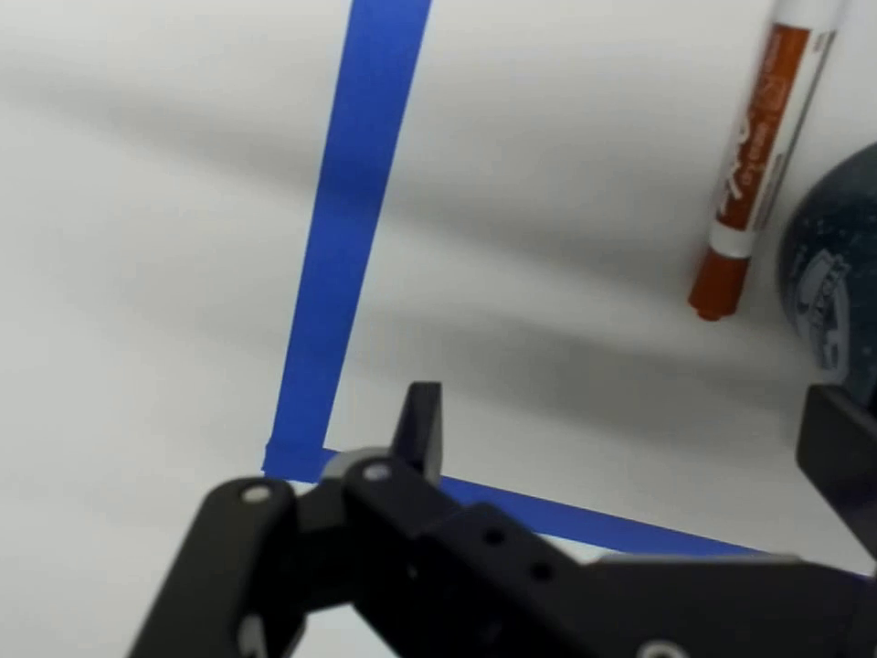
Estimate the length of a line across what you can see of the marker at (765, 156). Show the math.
Real span ≈ 2.0 cm
Endpoints: (731, 144), (786, 164)
Span in pixels = sqrt((786 - 731)^2 + (164 - 144)^2) = 59 px
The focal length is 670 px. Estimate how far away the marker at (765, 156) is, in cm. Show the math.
Depth = focal length * real span / span in pixels = 670 * 2.0 / 59 = 22.7 cm
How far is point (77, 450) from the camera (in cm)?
30.7
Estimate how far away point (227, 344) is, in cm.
27.4
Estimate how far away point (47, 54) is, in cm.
21.2
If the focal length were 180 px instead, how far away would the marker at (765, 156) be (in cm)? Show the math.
Depth = focal length * real span / span in pixels = 180 * 2.0 / 59 = 6.1 cm
